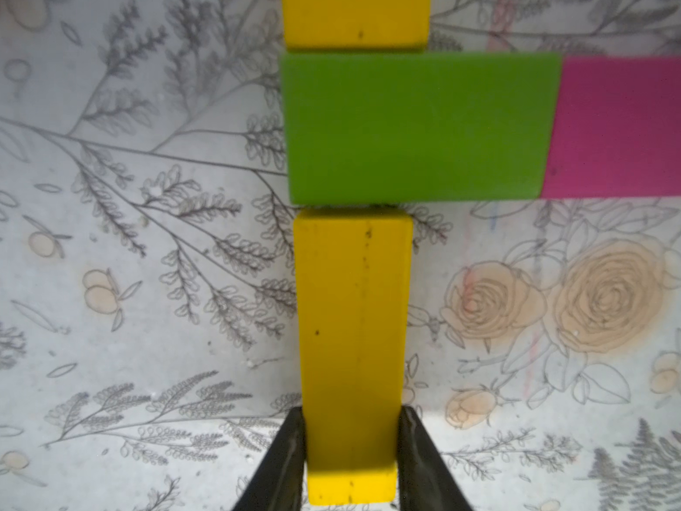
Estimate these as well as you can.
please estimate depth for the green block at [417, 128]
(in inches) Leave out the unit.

2.5

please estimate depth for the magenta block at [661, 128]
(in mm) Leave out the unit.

66

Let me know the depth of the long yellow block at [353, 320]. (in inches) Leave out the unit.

3.0

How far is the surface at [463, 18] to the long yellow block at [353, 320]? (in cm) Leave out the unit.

7.6

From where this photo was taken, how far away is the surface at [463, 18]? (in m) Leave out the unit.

0.071

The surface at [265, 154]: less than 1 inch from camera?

No.

